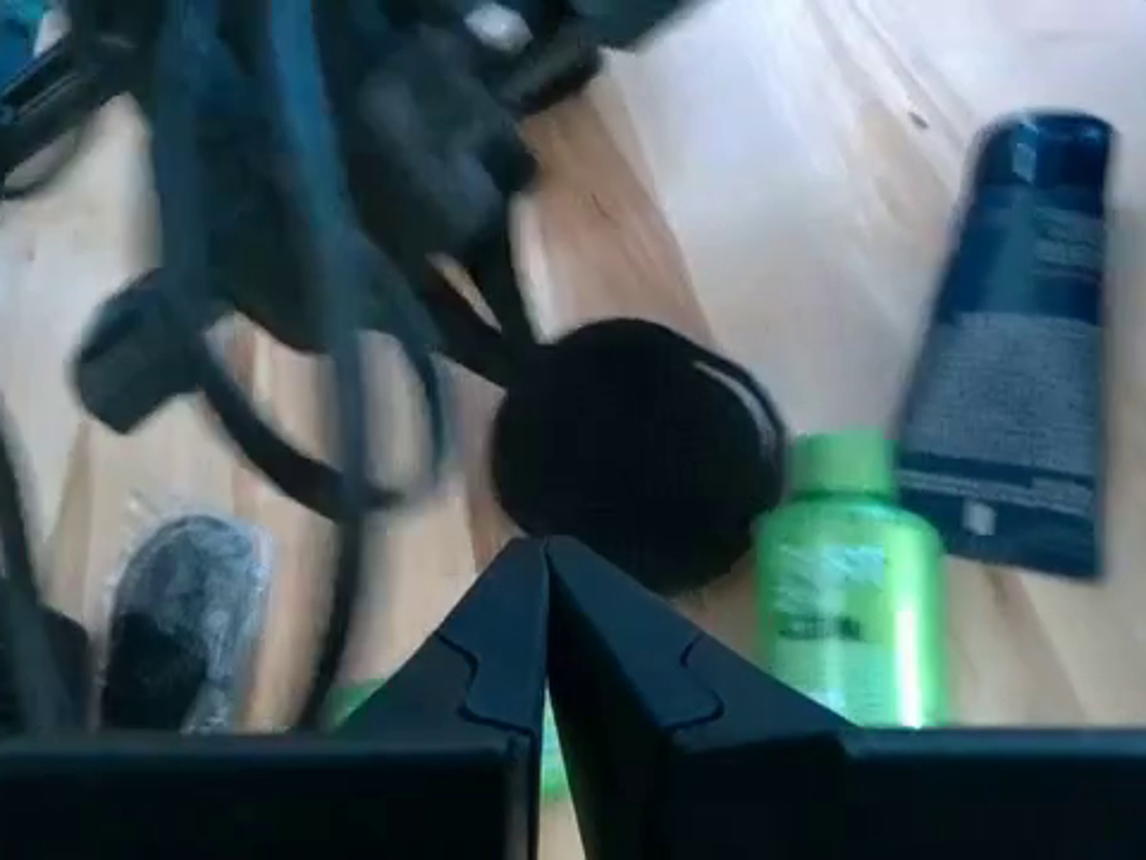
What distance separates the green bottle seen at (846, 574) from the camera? 16.0 centimeters.
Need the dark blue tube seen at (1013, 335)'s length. 10.6 centimeters.
